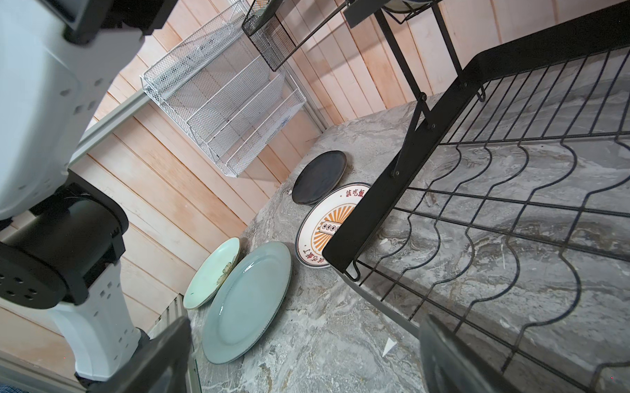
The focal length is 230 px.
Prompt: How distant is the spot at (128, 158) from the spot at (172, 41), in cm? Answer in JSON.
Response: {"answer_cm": 33.0}

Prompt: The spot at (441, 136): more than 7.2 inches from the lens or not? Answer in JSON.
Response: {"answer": true}

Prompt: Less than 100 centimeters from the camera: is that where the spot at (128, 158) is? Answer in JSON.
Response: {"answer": true}

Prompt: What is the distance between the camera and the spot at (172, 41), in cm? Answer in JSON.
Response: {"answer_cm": 63.7}

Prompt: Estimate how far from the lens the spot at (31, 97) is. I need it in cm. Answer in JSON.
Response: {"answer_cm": 11.6}

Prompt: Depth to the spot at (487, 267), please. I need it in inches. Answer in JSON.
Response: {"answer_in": 9.6}

